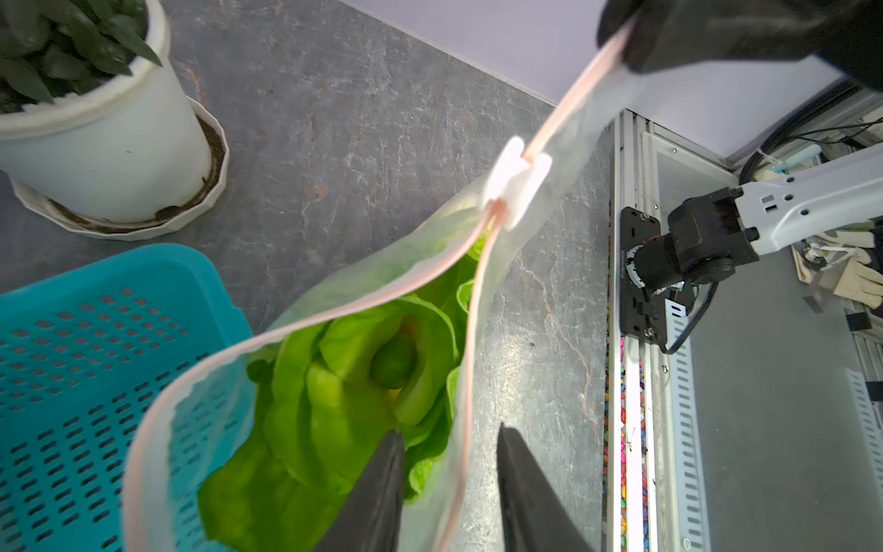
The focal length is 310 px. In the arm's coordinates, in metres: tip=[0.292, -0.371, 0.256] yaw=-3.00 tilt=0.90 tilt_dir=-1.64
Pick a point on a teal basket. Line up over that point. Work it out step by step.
Teal basket: pixel (102, 332)
Going straight down, the gripper lands at: (385, 424)
Gap right in the image ≈ -0.212 m
Gap up in the image ≈ 0.060 m
Image right, in the arm's axes = (cos(yaw), sin(yaw)) = (cos(-3.00), sin(-3.00)) = (-0.990, -0.141)
Image up, in the arm's axes = (-sin(yaw), cos(yaw)) = (0.141, -0.990)
Move = gap right × image right + gap up × image up = -0.212 × (-0.990, -0.141) + 0.060 × (0.141, -0.990) = (0.218, -0.030) m
Goal = tip + move = (0.292, -0.371) + (0.218, -0.030) = (0.510, -0.401) m
Distance to move = √(0.218² + (-0.030)²) = 0.220 m
Lined up before the move (within 0.02 m)? 0.220 ≥ 0.02, so no
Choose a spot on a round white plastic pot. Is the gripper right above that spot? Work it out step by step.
Round white plastic pot: pixel (108, 150)
Going straight down, the gripper lands at: (385, 424)
Gap right in the image ≈ -0.221 m
Gap up in the image ≈ 0.175 m
Image right, in the arm's axes = (cos(yaw), sin(yaw)) = (cos(-3.00), sin(-3.00)) = (-0.990, -0.141)
Image up, in the arm's axes = (-sin(yaw), cos(yaw)) = (0.141, -0.990)
Move = gap right × image right + gap up × image up = -0.221 × (-0.990, -0.141) + 0.175 × (0.141, -0.990) = (0.243, -0.142) m
Goal = tip + move = (0.292, -0.371) + (0.243, -0.142) = (0.535, -0.513) m
Distance to move = √(0.243² + (-0.142)²) = 0.281 m
Lined up (within 0.02 m)? 0.281 ≥ 0.02, so no
